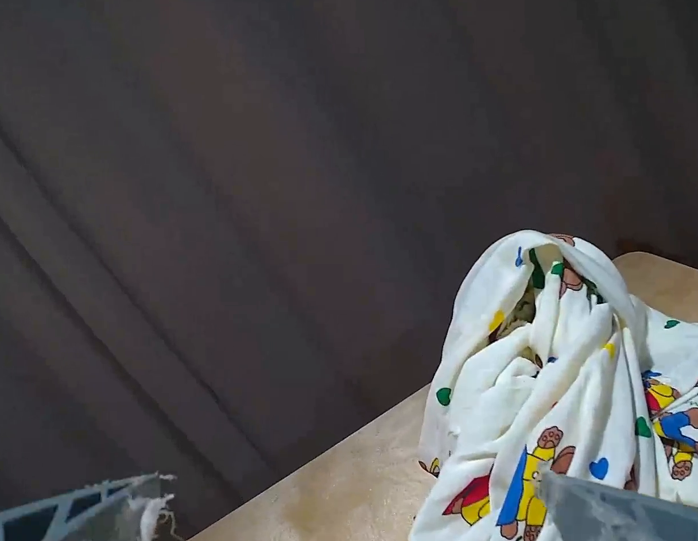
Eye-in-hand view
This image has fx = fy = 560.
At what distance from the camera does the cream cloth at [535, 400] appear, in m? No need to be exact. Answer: Looks like 0.22 m.
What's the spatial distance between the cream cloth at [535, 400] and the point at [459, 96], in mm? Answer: The distance is about 800 mm.
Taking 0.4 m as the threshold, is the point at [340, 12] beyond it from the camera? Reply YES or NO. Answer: YES.
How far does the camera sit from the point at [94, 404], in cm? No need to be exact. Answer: The camera is 86 cm from the point at [94, 404].
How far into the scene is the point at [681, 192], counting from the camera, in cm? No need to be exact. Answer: It's 107 cm away.
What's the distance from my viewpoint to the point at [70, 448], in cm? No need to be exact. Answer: Its depth is about 86 cm.
